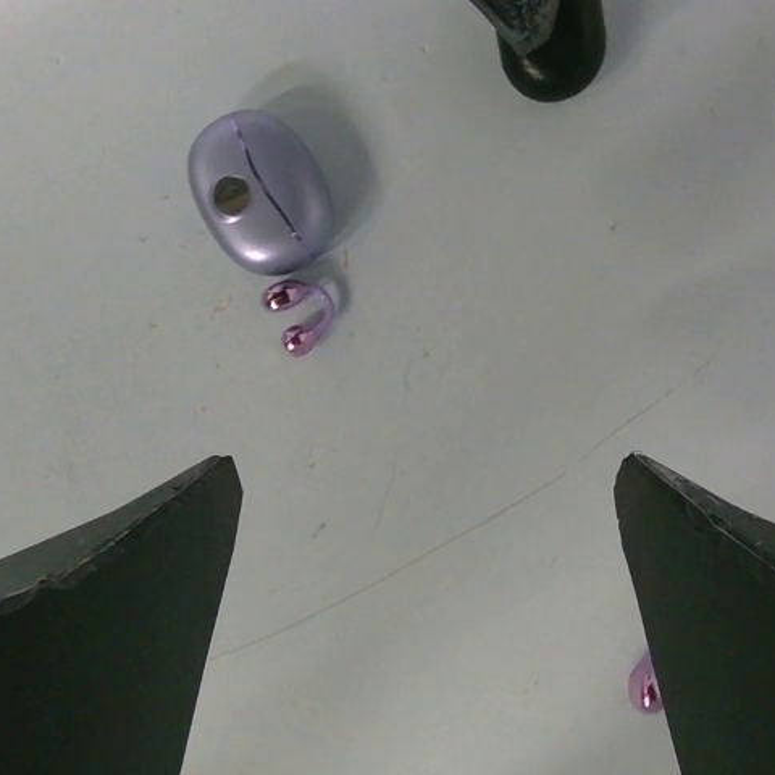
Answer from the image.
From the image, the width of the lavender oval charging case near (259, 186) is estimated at 4.8 centimetres.
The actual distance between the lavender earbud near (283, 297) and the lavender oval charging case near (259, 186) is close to 4.2 centimetres.
